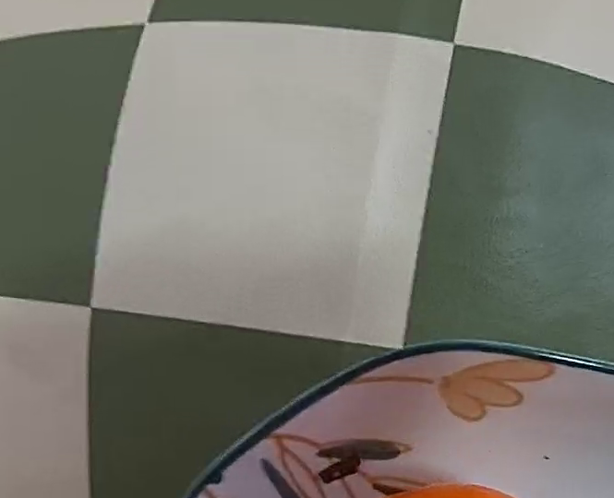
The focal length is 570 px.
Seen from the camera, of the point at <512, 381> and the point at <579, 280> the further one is the point at <579, 280>.
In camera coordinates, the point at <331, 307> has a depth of 13.1 cm.
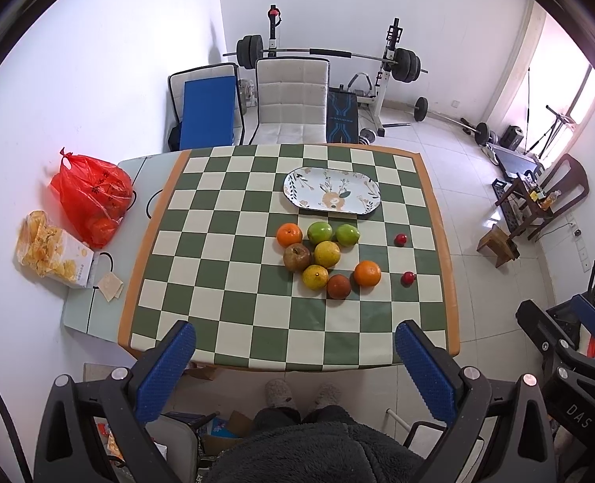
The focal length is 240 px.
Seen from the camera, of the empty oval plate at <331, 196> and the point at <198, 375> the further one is the point at <198, 375>.
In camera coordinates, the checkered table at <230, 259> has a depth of 58.4 cm.
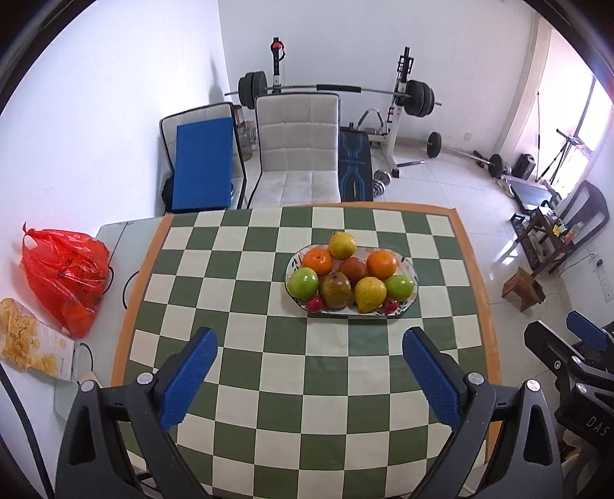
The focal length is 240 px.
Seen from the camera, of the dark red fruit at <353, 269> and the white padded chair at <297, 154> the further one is the white padded chair.
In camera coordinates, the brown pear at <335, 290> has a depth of 41.0 cm.
